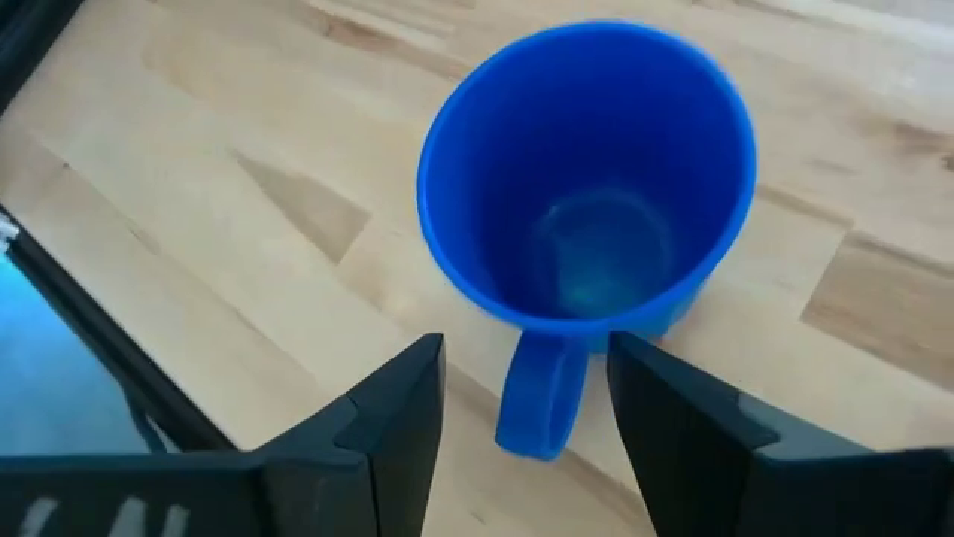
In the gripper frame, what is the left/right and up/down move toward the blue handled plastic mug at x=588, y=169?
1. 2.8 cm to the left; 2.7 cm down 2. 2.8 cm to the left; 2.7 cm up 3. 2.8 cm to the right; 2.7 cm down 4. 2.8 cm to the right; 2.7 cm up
4
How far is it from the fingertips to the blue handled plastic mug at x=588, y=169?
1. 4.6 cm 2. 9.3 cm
2
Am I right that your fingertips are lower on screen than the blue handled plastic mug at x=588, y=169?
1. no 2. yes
2
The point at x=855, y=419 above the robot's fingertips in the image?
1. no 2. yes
1
